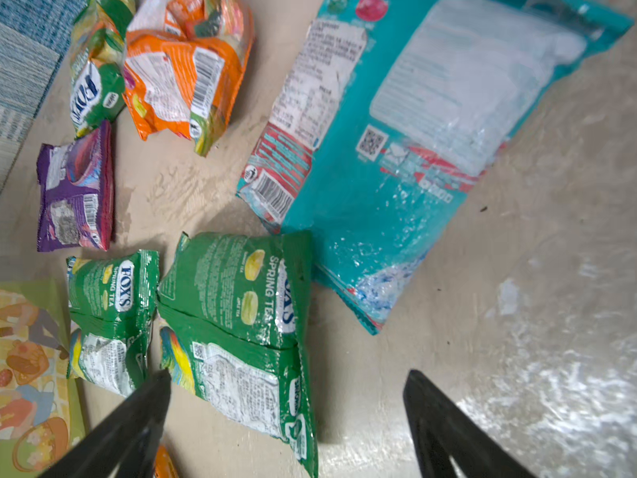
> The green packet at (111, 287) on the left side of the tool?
yep
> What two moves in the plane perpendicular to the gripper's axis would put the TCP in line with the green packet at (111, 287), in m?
Move the gripper 0.157 meters to the left and 0.062 meters down.
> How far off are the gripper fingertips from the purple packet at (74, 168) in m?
Distance is 0.337 meters.
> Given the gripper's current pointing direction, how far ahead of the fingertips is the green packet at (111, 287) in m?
Estimated 0.139 meters.
